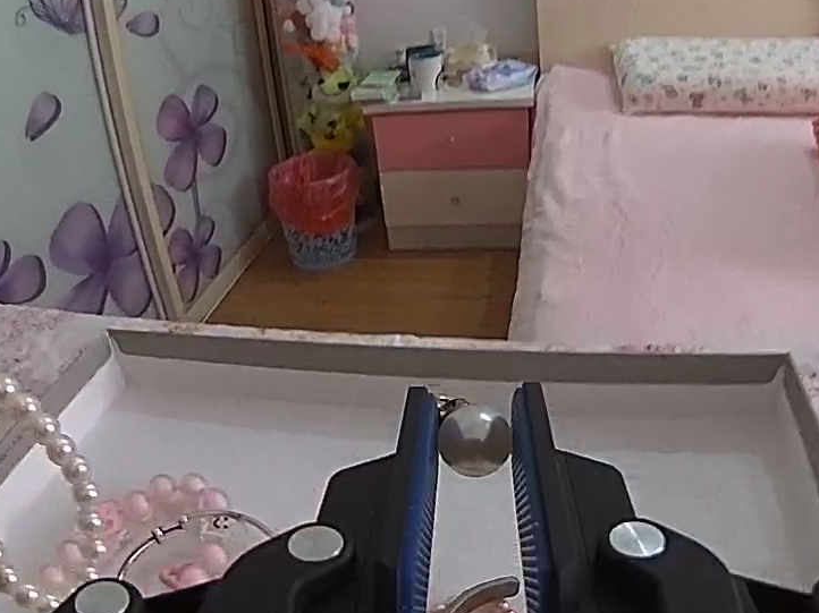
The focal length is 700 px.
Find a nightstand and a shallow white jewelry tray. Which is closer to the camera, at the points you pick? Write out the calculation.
Nightstand: at (454, 153), depth ≈ 190.4 cm
Shallow white jewelry tray: at (718, 454), depth ≈ 26.1 cm
Comparison: 26.1 < 190.4
Answer: shallow white jewelry tray
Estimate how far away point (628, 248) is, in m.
1.072
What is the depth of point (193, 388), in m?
0.314
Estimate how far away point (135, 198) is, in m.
1.497
